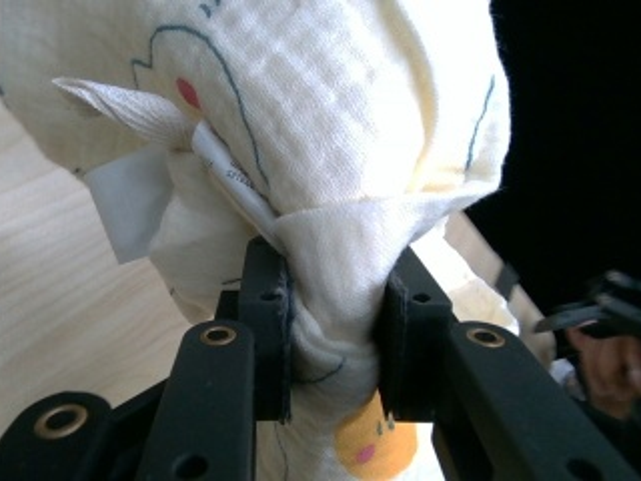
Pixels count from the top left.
I need to know which of pixel [9, 421] and pixel [343, 269] is farther from the camera.
Pixel [9, 421].
distance camera the cloth near [333, 201]
In cm, please.
~7.9 cm.
please estimate depth for pixel [219, 345]
In cm, please.
~6.7 cm.
Pixel [455, 117] and pixel [587, 345]: which of them is farther from the lens?
Pixel [587, 345].
Please tell me the depth of pixel [355, 251] as seen from the camera. In cm, please.
~8.2 cm.
Pixel [289, 263] is how far from the camera? In cm, please.
~8.7 cm.
